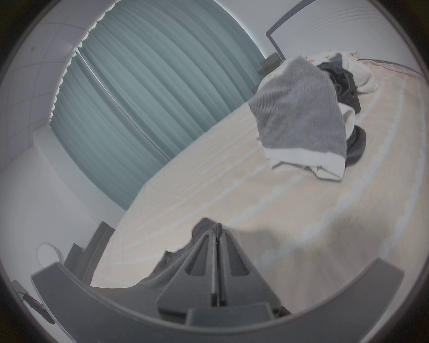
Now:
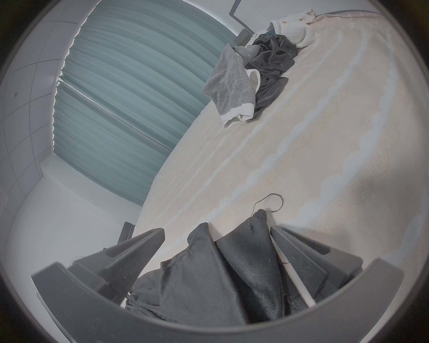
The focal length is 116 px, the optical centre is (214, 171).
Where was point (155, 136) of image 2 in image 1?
[155, 139]
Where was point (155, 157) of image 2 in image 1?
[149, 161]
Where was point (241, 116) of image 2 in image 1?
[319, 169]
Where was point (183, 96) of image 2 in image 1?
[195, 105]
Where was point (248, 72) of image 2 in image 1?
[341, 107]
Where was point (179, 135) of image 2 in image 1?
[181, 145]
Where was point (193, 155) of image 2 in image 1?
[207, 189]
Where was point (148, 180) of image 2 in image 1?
[136, 183]
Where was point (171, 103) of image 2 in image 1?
[180, 109]
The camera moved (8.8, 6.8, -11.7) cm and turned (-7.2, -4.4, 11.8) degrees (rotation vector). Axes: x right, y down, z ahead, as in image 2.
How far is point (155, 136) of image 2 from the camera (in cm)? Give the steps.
In image 1: (155, 139)
Lens distortion: too large to triangulate
Depth by eye ≈ 150.6 cm
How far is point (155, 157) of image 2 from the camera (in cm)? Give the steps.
In image 1: (149, 161)
Lens distortion: too large to triangulate
Depth by eye ≈ 171.5 cm
